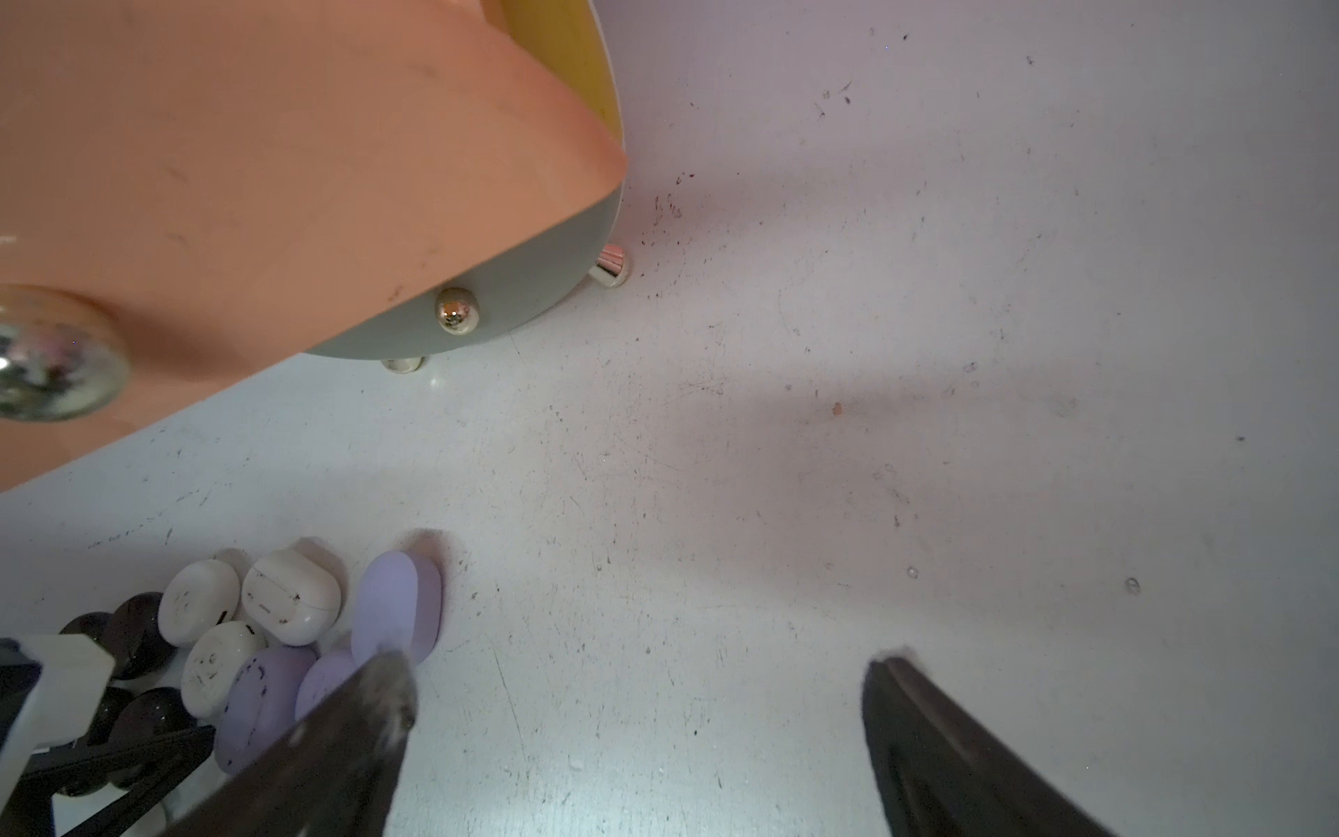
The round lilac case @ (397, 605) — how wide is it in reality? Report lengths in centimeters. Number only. 5.0
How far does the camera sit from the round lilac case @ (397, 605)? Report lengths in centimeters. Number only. 25.3
